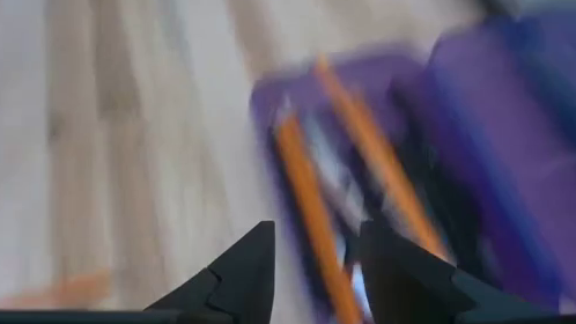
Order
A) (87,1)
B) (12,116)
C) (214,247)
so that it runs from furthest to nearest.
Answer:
(87,1), (12,116), (214,247)

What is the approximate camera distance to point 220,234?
0.28 m

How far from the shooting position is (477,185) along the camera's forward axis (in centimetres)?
26.1

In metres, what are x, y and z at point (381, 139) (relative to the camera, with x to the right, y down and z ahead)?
(0.073, -0.018, 0.298)

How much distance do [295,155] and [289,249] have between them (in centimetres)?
7.0

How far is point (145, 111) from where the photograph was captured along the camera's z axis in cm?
33.0

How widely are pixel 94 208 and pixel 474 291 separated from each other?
28.7 centimetres

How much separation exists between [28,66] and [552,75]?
477 mm

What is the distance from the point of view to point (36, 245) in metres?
0.27

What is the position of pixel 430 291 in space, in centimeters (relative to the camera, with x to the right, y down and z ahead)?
(2.5, 2.3, 6.6)

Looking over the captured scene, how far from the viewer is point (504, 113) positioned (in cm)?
31.5

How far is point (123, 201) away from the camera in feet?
0.95

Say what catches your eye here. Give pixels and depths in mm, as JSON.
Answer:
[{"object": "box", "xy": [383, 73], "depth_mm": 298}]

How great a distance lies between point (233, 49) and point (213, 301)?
332mm

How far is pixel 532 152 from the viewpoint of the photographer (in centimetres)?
29.9

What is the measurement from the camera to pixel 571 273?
25.1cm

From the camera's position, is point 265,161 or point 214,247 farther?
point 265,161

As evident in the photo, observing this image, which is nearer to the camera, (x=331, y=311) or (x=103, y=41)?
(x=331, y=311)
